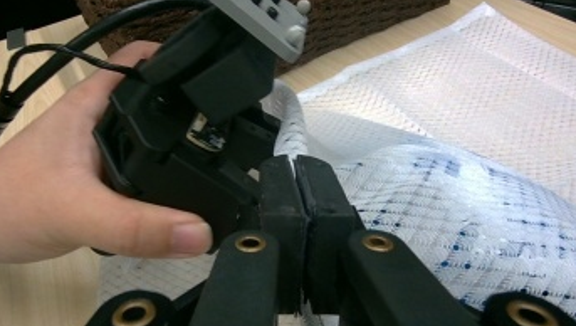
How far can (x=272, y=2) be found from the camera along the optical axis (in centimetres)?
13.6

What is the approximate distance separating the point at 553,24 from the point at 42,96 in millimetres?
537

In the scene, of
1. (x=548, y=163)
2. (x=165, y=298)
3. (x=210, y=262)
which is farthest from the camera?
(x=548, y=163)

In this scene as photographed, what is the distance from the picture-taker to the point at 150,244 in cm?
13.2

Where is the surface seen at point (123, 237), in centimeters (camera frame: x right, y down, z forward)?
(-6.1, 2.8, 13.0)

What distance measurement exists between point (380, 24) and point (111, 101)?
340mm

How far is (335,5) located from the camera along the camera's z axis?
1.135 ft

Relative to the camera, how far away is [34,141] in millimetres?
146

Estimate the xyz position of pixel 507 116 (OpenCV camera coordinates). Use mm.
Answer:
(183, -39, 318)

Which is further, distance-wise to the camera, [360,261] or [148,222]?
[148,222]

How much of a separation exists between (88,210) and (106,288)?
121mm

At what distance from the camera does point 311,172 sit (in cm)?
9.8

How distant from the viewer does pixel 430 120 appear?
0.318m

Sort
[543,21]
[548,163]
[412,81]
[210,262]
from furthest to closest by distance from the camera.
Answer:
[543,21], [412,81], [548,163], [210,262]

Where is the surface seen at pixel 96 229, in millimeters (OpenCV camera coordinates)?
(-72, 25, 132)

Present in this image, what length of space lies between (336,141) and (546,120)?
0.577 feet

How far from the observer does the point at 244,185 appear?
14.9 centimetres

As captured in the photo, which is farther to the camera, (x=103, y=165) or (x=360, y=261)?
(x=103, y=165)

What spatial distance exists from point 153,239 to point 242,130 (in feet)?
0.237

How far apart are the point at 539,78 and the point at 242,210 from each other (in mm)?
334

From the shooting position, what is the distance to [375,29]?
402 millimetres

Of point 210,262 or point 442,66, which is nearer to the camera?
point 210,262

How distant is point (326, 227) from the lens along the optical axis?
7.8 cm
